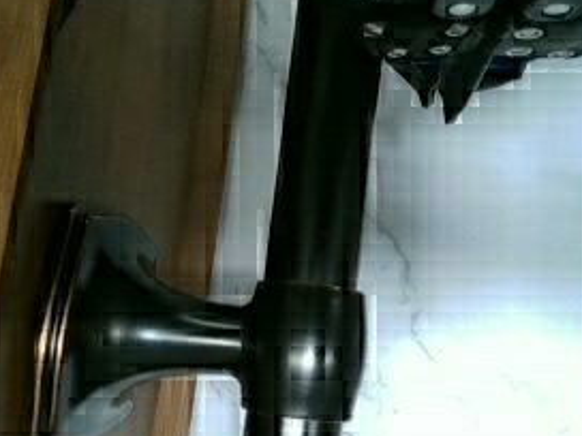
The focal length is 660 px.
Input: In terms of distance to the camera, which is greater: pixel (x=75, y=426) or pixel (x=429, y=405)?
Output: It's pixel (x=429, y=405).
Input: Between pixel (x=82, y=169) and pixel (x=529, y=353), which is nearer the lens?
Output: Pixel (x=82, y=169).
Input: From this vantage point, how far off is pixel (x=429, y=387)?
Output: Roughly 21.1 cm.
